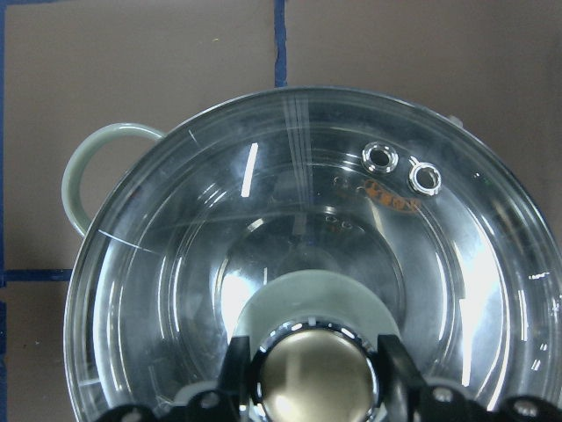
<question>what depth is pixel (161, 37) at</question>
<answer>341 mm.</answer>
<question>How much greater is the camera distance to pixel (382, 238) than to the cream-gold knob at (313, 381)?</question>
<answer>116 mm.</answer>
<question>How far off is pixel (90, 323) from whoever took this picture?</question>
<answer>197 mm.</answer>
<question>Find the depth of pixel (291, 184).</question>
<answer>233 mm.</answer>
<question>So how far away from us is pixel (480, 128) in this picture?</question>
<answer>326 mm.</answer>
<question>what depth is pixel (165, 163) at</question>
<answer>203 mm.</answer>
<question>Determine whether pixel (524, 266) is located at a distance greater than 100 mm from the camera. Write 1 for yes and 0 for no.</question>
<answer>1</answer>
